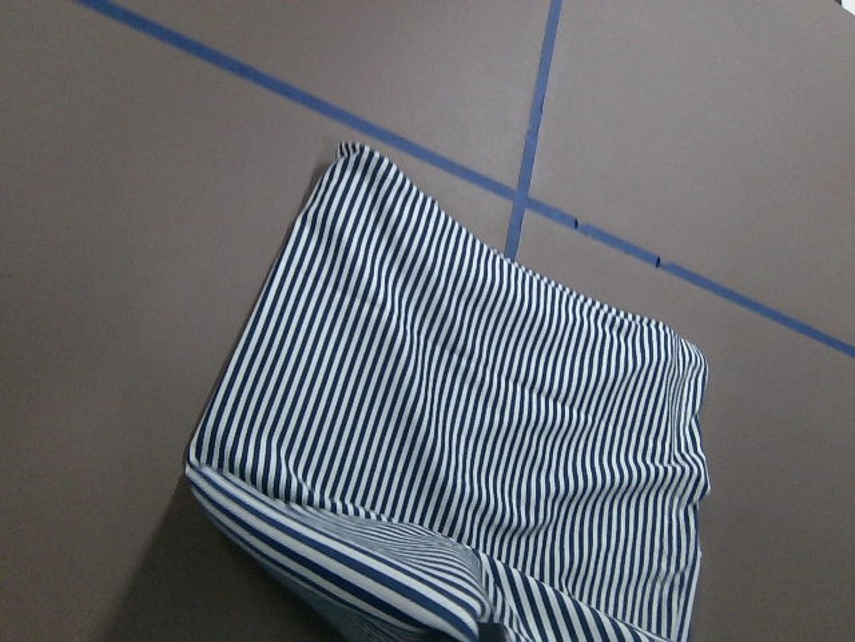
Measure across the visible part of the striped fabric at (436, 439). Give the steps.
Real size ≈ 34.3 cm
Edge pixels: (246, 325), (693, 594)
Apparent size = √((693 − 246)² + (594 − 325)²) = 522 px
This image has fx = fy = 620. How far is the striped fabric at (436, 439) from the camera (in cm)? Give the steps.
Depth = focal length × real size / apparent size = 620 × 34.3 / 522 = 40.7 cm
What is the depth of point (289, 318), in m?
0.36
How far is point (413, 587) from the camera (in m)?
0.23
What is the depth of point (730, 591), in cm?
44.0
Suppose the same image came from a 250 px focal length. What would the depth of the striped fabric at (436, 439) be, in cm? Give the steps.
Depth = focal length × real size / apparent size = 250 × 34.3 / 522 = 16.4 cm
